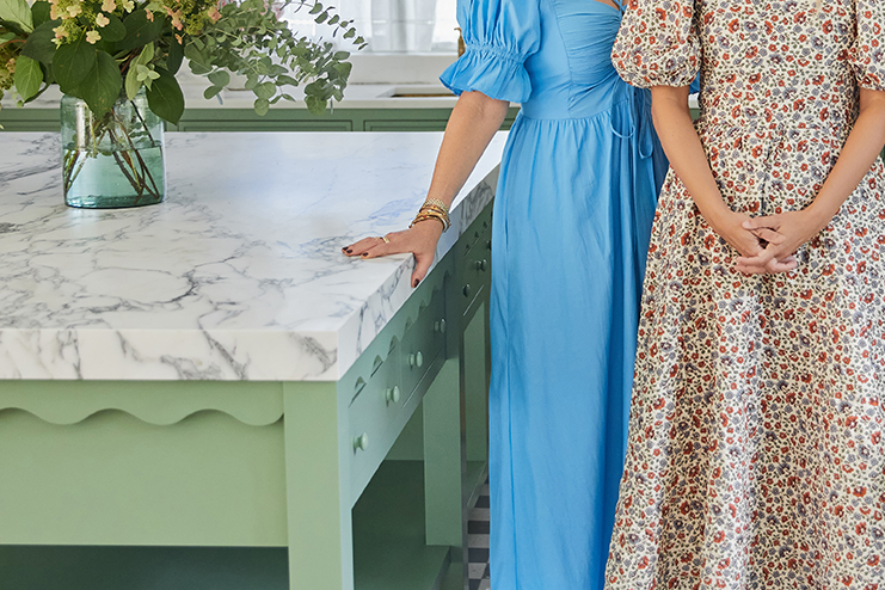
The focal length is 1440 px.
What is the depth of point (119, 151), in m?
2.326
